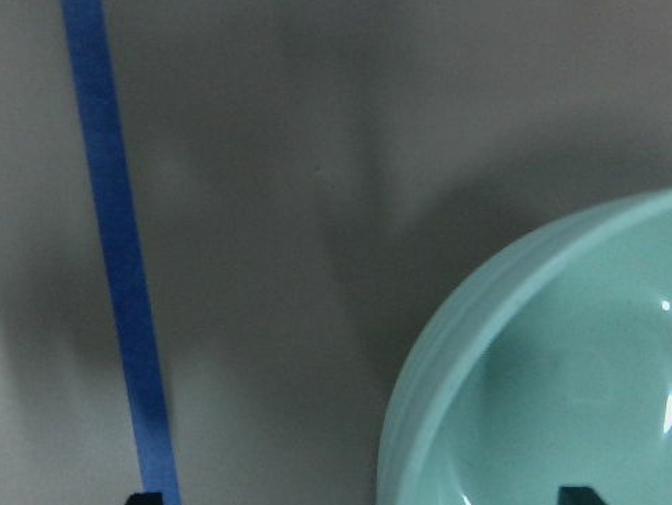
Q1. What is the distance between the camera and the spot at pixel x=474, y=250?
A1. 18.8 centimetres

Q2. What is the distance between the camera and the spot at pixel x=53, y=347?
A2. 17.4 centimetres

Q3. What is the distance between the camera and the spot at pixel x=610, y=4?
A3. 18.2 centimetres

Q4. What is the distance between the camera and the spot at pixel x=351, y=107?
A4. 17.4 centimetres

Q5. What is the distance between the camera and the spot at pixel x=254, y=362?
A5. 18.3 centimetres

